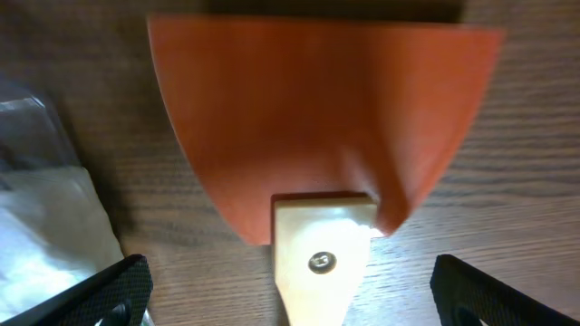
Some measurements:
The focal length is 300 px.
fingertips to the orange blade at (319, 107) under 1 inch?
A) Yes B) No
B

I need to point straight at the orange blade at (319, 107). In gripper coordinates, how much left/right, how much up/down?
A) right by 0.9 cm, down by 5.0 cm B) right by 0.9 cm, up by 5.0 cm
B

